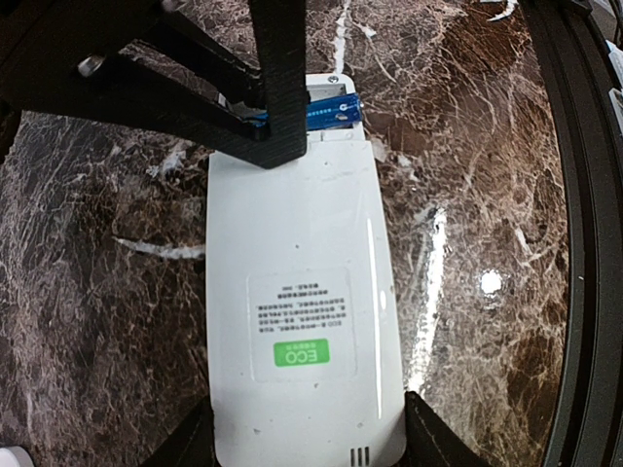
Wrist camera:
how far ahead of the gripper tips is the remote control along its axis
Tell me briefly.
1.4 cm in the pointing direction.
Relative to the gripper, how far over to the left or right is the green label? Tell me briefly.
0.3 cm left to line up with the green label.
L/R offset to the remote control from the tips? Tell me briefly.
0.3 cm left, roughly.
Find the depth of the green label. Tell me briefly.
Maybe 8.6 cm.
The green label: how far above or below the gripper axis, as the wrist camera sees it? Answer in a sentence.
I'd say 2.3 cm up.
